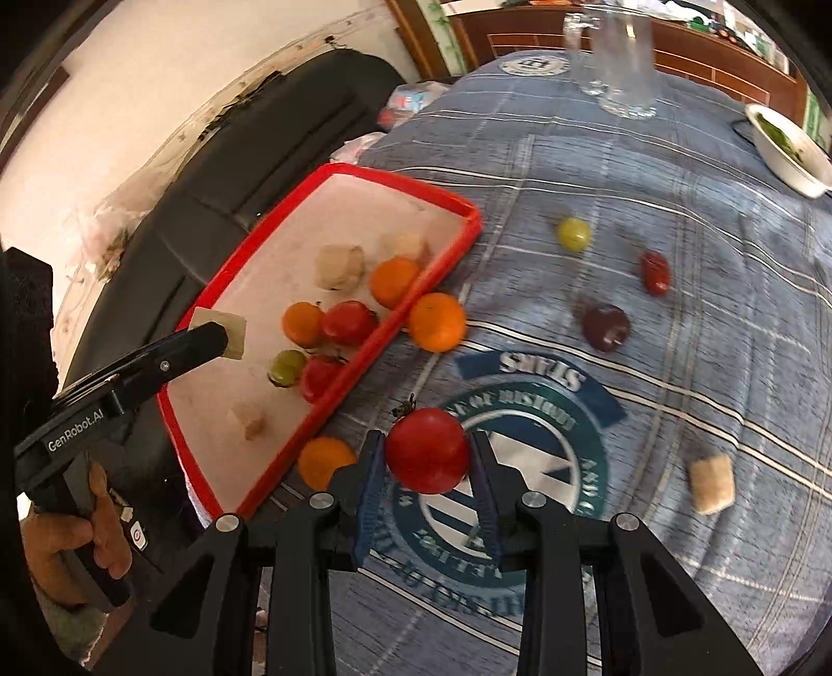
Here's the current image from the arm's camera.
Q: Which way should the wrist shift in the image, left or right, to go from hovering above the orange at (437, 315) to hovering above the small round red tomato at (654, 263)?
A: Right
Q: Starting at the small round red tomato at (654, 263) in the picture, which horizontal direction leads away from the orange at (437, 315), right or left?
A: Right
